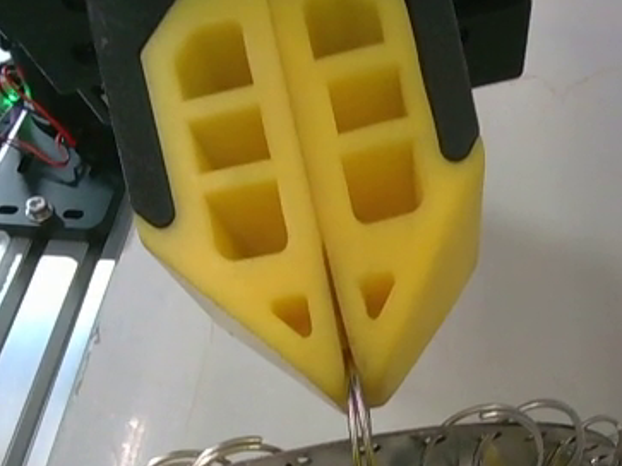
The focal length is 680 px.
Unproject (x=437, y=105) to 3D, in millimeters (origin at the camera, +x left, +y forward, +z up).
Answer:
(-18, 96, 18)

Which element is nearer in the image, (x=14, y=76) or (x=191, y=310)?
(x=191, y=310)

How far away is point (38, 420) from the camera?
11.79 inches

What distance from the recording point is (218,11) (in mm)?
102

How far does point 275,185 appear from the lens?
97 mm

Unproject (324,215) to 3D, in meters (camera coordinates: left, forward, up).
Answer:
(-0.002, 0.095, 0.002)

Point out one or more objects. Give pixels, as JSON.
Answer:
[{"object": "keyring", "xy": [326, 461]}]

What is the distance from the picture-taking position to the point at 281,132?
0.10 metres

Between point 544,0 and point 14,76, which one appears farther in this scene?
point 544,0

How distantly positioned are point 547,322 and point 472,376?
50 millimetres

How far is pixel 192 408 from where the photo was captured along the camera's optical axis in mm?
299

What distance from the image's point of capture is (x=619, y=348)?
0.31 meters

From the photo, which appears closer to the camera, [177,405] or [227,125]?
[227,125]

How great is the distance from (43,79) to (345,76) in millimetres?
323

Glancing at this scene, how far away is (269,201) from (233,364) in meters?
0.23

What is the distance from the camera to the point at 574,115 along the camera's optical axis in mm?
419

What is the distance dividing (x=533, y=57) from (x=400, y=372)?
41.2cm

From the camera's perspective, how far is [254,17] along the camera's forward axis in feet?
0.33
